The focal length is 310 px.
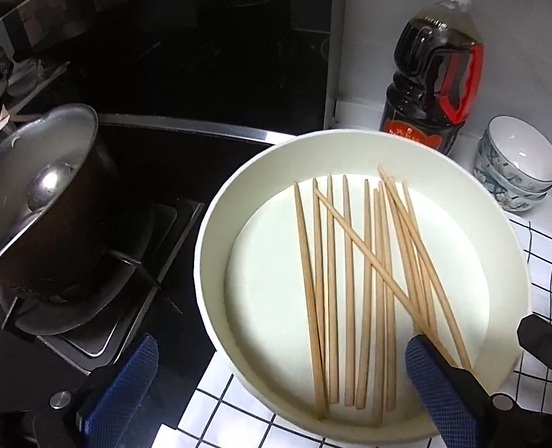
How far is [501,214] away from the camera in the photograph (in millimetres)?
241

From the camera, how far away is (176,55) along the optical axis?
14.22 inches

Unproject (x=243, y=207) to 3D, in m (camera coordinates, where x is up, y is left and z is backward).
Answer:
(0.016, 0.031, -0.297)

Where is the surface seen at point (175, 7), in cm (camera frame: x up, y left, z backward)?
(27.2, 12.5, -30.2)

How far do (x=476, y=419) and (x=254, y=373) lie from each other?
0.632 ft

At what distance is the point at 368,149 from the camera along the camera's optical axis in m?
0.319

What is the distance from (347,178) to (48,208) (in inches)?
11.45

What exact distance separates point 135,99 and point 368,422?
1.764 feet

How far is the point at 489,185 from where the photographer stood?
1.041 feet

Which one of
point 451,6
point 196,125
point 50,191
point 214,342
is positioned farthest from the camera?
point 196,125

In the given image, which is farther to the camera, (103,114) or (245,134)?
(103,114)

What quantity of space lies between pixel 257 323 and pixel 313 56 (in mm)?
285

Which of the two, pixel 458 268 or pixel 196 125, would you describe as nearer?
pixel 458 268

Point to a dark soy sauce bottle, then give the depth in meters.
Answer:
(434, 78), 0.261 meters

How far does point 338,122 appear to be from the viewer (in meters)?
0.442

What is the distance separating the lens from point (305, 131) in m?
0.399

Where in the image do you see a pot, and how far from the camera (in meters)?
(30, 204), 0.282 meters

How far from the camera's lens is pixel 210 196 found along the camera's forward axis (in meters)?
0.370

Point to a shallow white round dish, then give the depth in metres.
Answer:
(212,235), 0.254 metres

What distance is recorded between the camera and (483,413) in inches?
2.21
